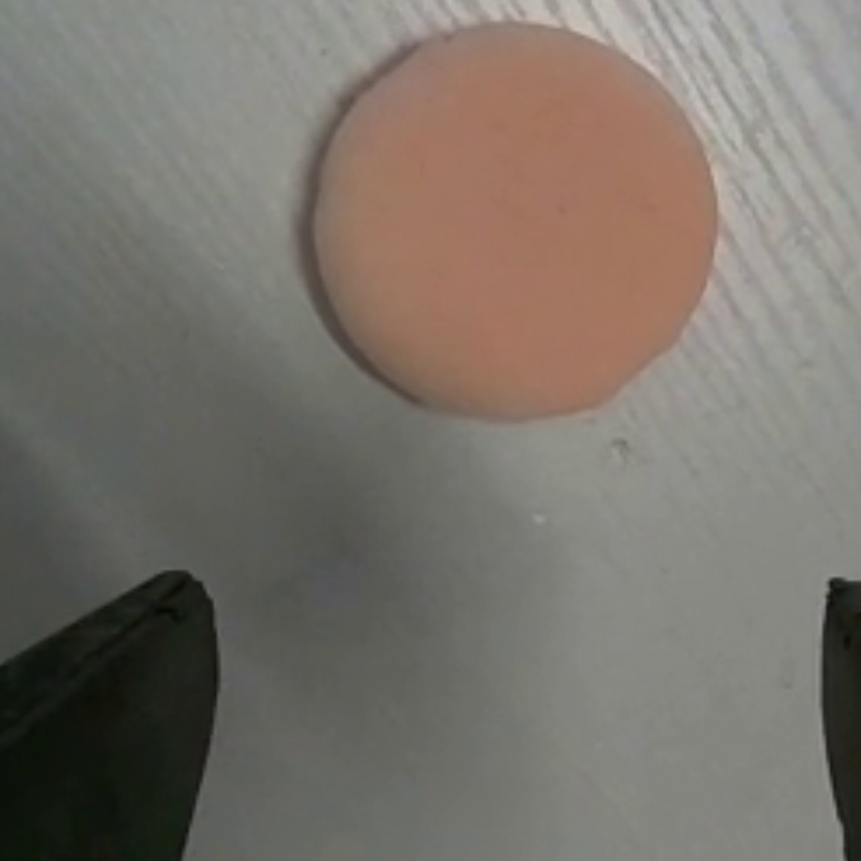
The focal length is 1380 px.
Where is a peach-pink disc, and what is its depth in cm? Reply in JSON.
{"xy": [512, 194], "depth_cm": 20.1}
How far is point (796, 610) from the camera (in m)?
0.241
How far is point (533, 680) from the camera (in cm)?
23.2
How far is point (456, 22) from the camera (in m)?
0.201
